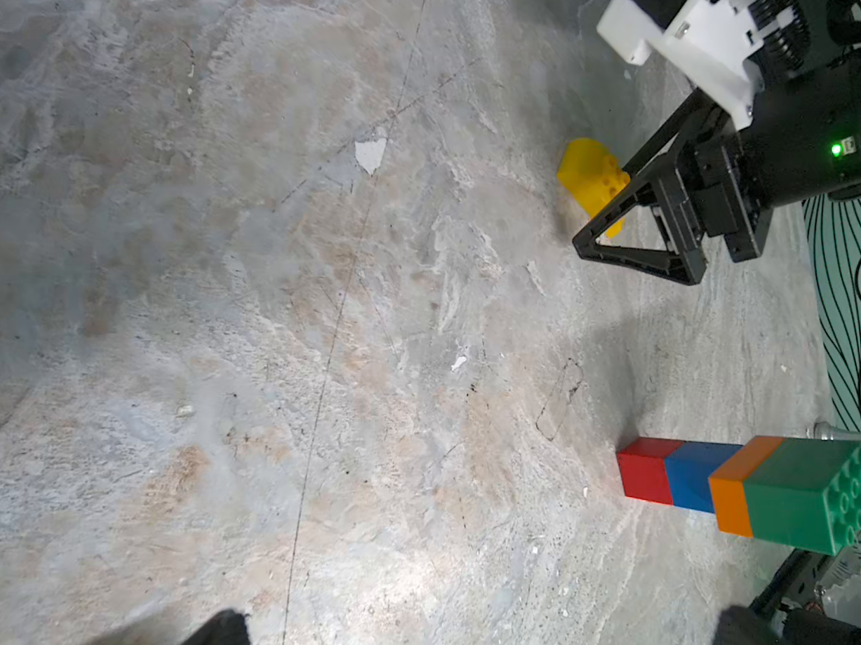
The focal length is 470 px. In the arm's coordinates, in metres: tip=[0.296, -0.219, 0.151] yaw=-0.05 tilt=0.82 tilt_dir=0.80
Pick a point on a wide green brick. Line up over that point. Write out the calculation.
Wide green brick: pixel (792, 494)
Going straight down, the gripper lands at: (295, 509)
Error right in the image: about 0.213 m
Error up in the image: about 0.001 m
Image right, in the arm's axes = (cos(yaw), sin(yaw)) = (cos(-0.05), sin(-0.05)) = (0.999, -0.050)
Image up, in the arm's axes = (-sin(yaw), cos(yaw)) = (0.050, 0.999)
Move = error right * image right + error up * image up = 0.213 * (0.999, -0.050) + 0.001 * (0.050, 0.999) = (0.213, -0.010) m
Target = tip + move = (0.296, -0.219) + (0.213, -0.010) = (0.509, -0.229) m
Distance to move = sqrt(0.213^2 + (-0.010)^2) = 0.213 m
Lined up to begin with (within 0.02 m)? 0.213 >= 0.02, so no
